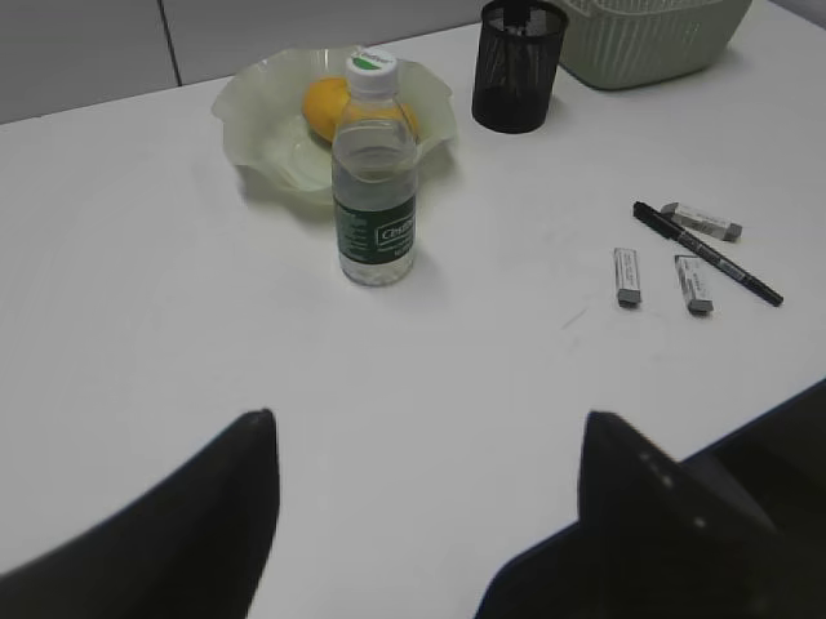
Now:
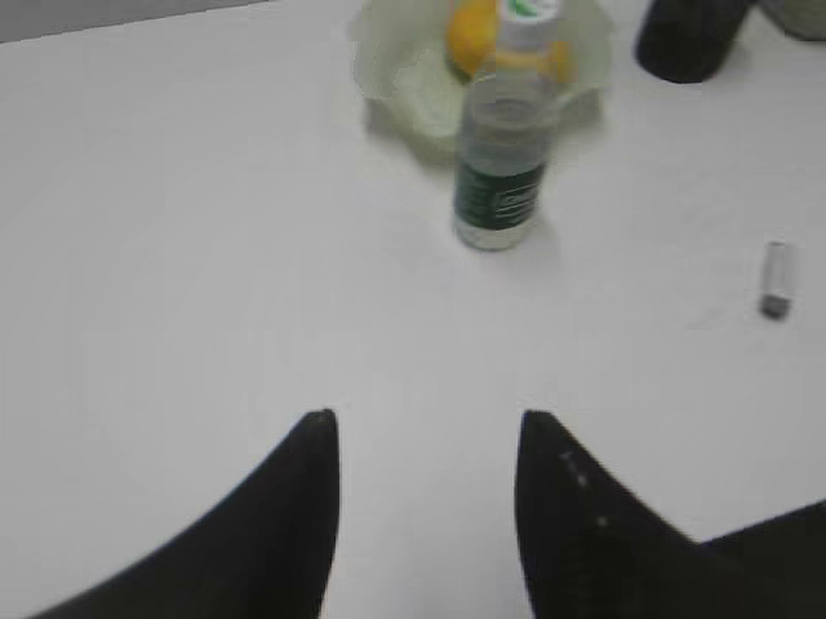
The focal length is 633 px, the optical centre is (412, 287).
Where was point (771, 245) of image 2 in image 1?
[616, 251]
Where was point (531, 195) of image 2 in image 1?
[407, 227]
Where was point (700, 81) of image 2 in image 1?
[531, 131]
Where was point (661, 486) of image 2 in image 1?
[563, 462]
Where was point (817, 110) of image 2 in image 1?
[628, 142]
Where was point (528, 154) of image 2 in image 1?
[398, 190]
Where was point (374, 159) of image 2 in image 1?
[255, 222]
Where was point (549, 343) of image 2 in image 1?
[444, 358]
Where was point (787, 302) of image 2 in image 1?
[635, 292]
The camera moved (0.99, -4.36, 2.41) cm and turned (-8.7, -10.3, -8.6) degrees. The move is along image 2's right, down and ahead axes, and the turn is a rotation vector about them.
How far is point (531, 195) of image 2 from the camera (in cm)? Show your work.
Match in image 1: (407, 227)
Lens distortion: small
With the camera's turn undone = (407, 227) rotated by (8.7, 10.3, 8.6) degrees = (540, 135)
Parallax in y = 135 − 195 = -60 px
Pixels from centre = 135 − 287 = -152 px
Depth = (focal length × move down − pixels from centre × move ahead) ÷ parallax = (633 × (-4.36) − (-152) × 2.41) ÷ (-60) = (-2759.88 − (-366.32)) ÷ (-60) = -2393.56 ÷ (-60) = 39.9 cm
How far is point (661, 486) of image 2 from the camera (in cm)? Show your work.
Match in image 1: (563, 462)
Lens distortion: small
With the camera's turn undone = (563, 462) rotated by (8.7, 10.3, 8.6) degrees = (660, 399)
Parallax in y = 399 − 486 = -87 px
Pixels from centre = 399 − 287 = 112 px
Depth = (focal length × move down − pixels from centre × move ahead) ÷ parallax = (633 × (-4.36) − 112 × 2.41) ÷ (-87) = (-2759.88 − 269.92) ÷ (-87) = -3029.8 ÷ (-87) = 34.8 cm
